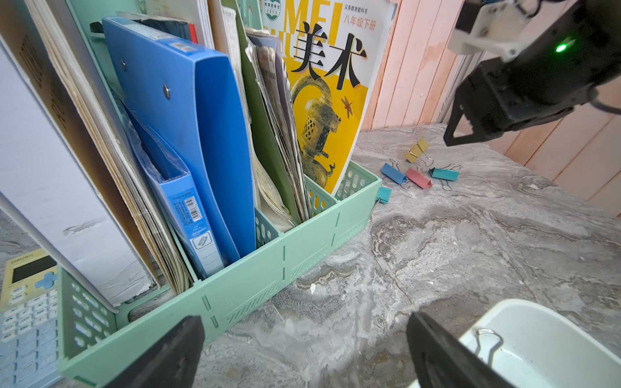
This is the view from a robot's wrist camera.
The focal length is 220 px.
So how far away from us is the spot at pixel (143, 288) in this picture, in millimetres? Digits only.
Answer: 236
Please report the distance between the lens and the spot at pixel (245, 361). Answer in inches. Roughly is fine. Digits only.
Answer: 8
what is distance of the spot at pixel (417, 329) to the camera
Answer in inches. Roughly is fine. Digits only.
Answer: 3
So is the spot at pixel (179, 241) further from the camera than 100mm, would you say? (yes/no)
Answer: Yes
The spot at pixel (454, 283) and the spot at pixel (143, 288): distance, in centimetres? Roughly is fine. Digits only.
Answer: 38
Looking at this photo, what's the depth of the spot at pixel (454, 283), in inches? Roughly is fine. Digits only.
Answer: 11
